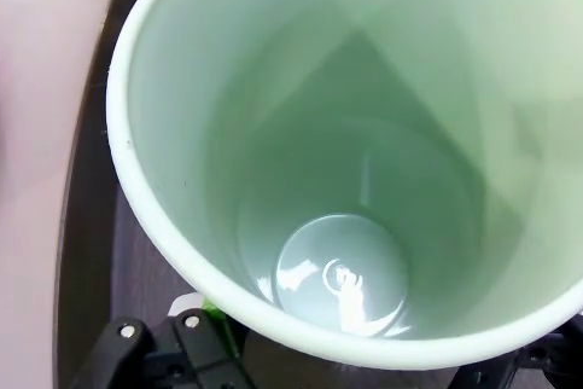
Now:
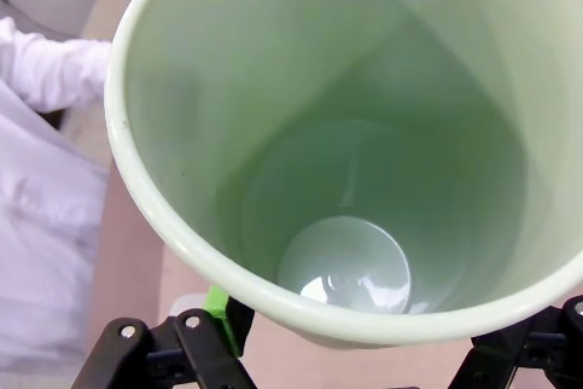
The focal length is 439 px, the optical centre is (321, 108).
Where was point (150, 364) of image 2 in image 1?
on the gripper
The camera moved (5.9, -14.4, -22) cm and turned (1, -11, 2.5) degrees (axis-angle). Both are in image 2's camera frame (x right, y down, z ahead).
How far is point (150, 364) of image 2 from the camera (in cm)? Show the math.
In image 1: it moves with the camera, so can't triangulate
Depth ≈ 8.4 cm
